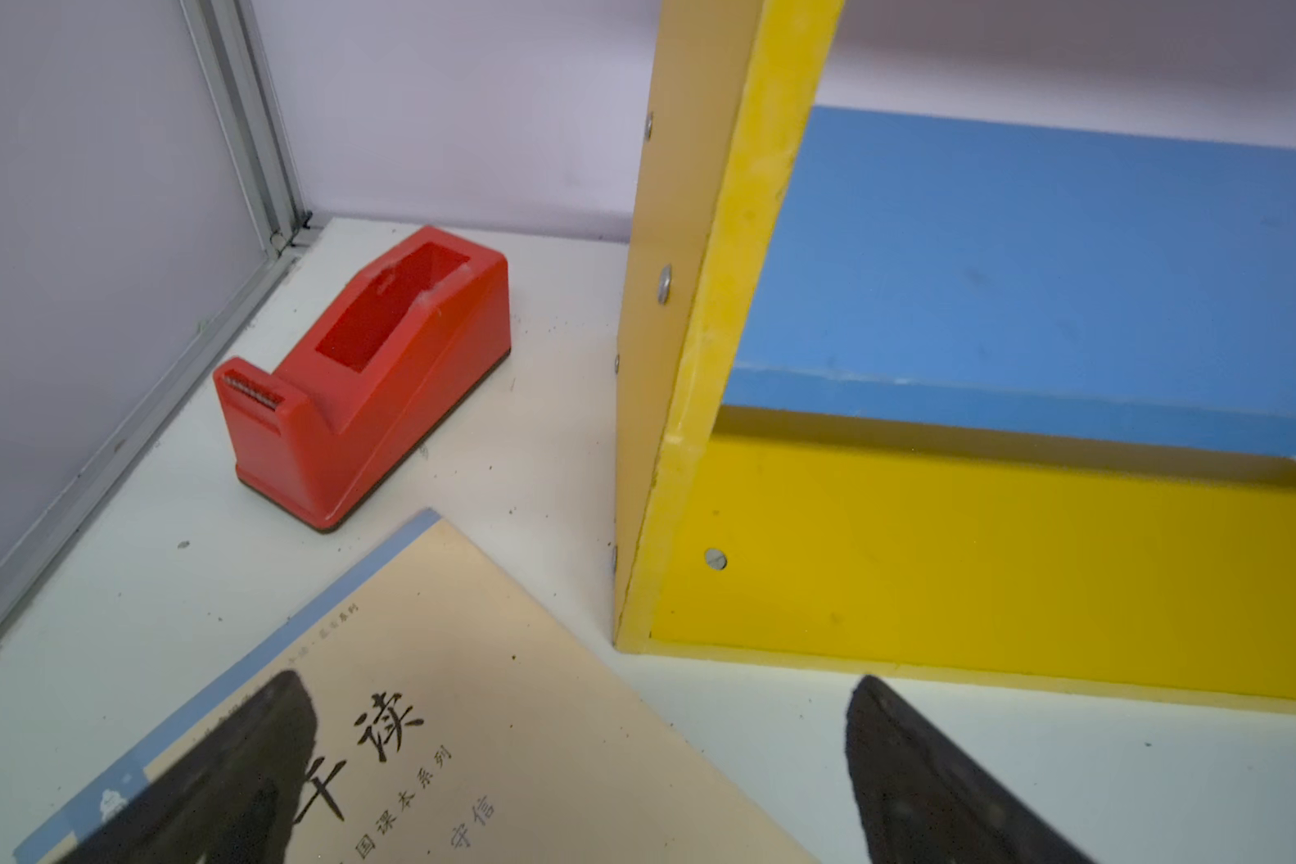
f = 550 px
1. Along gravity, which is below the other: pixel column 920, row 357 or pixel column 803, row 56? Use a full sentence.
The one that's lower is pixel column 920, row 357.
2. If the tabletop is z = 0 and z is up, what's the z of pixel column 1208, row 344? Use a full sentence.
Pixel column 1208, row 344 is 5.7 inches above the tabletop.
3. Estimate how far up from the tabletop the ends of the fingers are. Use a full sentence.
The tool tip's height over the tabletop is 4.9 inches.
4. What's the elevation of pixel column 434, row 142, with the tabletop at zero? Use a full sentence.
Relative to the tabletop, the height of pixel column 434, row 142 is 2.1 inches.
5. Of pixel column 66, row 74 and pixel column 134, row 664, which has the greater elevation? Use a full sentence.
The one that's higher is pixel column 66, row 74.
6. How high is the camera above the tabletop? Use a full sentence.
The lens's height over the tabletop is 8.9 inches.
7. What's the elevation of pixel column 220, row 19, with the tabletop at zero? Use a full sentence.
Pixel column 220, row 19 is 5.2 inches above the tabletop.
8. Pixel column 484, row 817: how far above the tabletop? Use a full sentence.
Pixel column 484, row 817 is 0.0 inches above the tabletop.
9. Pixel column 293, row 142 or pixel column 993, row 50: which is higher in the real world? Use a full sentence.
Of pixel column 293, row 142 and pixel column 993, row 50, pixel column 993, row 50 is higher.
